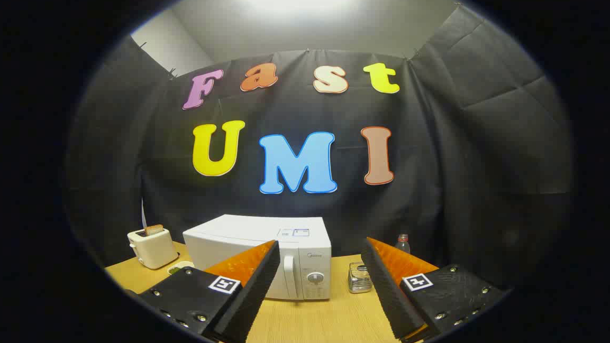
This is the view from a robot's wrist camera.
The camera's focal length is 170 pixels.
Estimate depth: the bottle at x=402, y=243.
38.0 cm
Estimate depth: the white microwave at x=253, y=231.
43.8 cm
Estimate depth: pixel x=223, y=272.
8.5 cm
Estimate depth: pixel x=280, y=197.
75.8 cm
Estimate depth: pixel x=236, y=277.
8.2 cm
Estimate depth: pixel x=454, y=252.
44.2 cm
